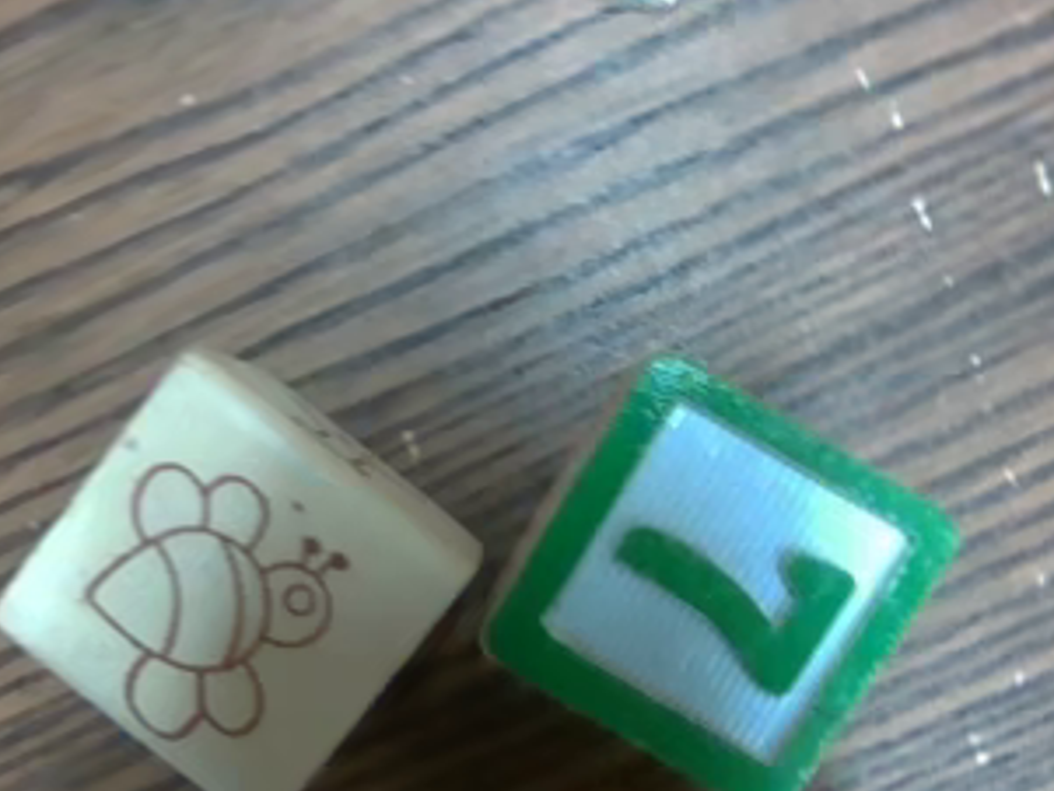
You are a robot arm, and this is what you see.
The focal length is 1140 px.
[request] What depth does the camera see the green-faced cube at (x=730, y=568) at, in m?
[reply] about 0.094 metres
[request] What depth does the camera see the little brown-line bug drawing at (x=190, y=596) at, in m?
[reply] about 0.095 metres
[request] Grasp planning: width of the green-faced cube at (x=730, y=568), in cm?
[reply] about 3.0 centimetres
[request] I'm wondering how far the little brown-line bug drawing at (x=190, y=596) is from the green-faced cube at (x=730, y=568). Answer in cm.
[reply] about 4.5 centimetres
